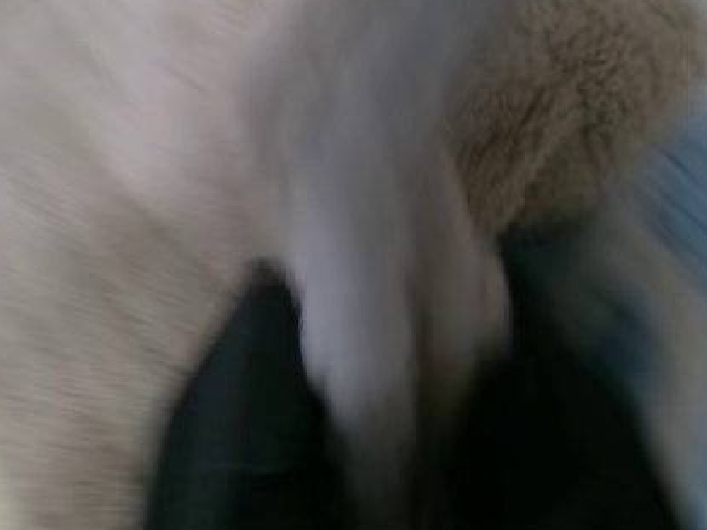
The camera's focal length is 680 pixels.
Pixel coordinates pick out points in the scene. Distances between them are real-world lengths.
From point 448,454 to point 469,367 it is 9 millimeters.
A string stretched from point 462,403 to point 160,469 would measure 28 millimeters.
The direct distance between point 433,442 and point 522,89 works out to 42 millimeters.
The image puts point 469,367 at a depth of 66 millimeters.
In camera coordinates, point 573,91 has a depth of 81 millimeters.
The distance from the camera to point 160,469 is 59 millimeters.
Point 433,442 lies at roughly 66 millimeters from the camera.
